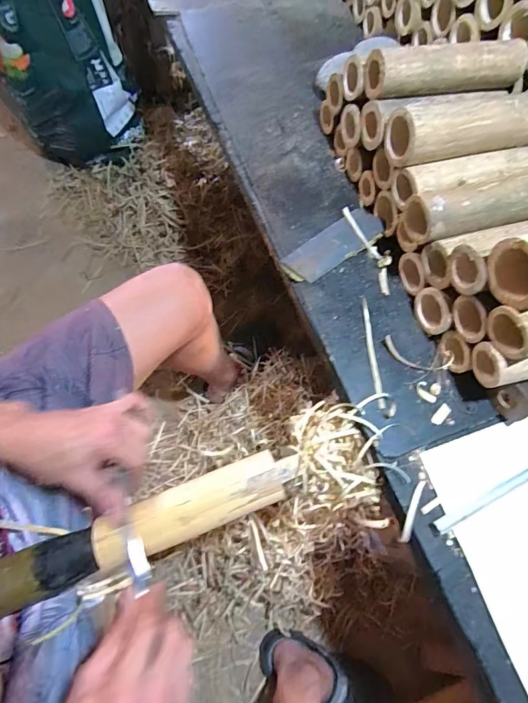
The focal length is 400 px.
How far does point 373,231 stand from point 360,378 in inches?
7.83

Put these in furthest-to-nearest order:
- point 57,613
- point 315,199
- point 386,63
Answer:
1. point 315,199
2. point 57,613
3. point 386,63

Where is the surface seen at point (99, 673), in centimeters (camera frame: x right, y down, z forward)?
(-12.2, 24.1, 32.2)

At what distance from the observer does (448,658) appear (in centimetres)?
80.8

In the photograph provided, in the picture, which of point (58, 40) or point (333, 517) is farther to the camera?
point (58, 40)

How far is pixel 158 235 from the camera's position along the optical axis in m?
1.105

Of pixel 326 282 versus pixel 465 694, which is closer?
pixel 326 282

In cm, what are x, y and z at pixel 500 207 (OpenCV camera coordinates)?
(24.2, -14.7, 39.0)

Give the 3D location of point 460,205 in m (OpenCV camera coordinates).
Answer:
(0.195, -0.145, 0.379)

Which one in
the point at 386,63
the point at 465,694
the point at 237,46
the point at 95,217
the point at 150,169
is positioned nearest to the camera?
the point at 386,63

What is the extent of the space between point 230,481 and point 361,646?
0.687 m

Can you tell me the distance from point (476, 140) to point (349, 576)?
0.830 m

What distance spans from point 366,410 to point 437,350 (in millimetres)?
112

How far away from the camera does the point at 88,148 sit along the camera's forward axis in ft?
3.694

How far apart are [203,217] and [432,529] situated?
0.882 metres

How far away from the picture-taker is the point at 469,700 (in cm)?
77.3

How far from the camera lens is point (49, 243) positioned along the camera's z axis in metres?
1.174

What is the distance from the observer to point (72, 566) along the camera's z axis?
1.269 ft

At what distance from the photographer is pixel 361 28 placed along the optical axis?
0.676 m

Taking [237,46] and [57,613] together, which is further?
[237,46]

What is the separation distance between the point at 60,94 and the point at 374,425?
1036mm

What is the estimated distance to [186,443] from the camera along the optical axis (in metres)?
0.937

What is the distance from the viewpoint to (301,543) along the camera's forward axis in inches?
26.11
